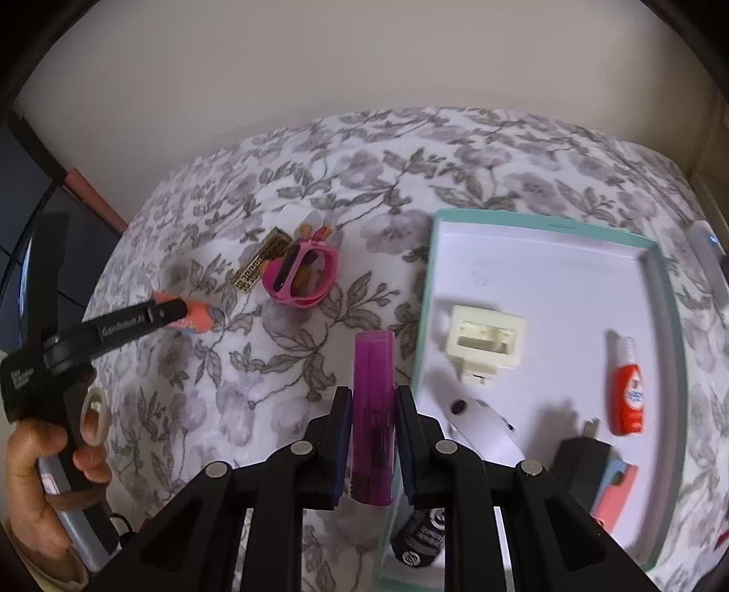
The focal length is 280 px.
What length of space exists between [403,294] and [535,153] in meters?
0.26

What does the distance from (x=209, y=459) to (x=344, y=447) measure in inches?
8.39

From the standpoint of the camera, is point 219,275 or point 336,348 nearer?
point 336,348

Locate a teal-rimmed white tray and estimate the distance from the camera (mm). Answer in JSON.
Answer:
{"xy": [554, 228], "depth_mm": 196}

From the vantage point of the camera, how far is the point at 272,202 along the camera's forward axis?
33.7cm

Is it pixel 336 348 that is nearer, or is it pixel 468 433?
pixel 468 433

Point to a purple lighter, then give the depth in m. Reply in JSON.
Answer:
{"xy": [374, 396], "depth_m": 0.117}

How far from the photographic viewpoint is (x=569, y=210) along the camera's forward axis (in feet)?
0.72

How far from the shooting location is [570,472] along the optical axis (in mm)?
115

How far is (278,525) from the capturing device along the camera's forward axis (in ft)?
0.16

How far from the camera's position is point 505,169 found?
0.26 meters

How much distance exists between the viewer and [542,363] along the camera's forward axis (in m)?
0.18

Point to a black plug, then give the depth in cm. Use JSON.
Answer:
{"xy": [581, 460], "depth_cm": 11.2}

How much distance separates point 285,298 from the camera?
222 millimetres

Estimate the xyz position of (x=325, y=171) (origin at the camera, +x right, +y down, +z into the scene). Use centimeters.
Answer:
(-5.8, -19.7, 32.9)

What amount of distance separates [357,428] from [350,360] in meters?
0.11

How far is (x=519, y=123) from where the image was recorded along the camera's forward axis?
29.2cm

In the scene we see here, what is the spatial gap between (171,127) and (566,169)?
2.908ft

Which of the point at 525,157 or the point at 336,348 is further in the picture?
the point at 525,157

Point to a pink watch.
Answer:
[299,276]

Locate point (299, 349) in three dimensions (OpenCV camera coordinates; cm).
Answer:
(-6.1, 2.5, 23.6)
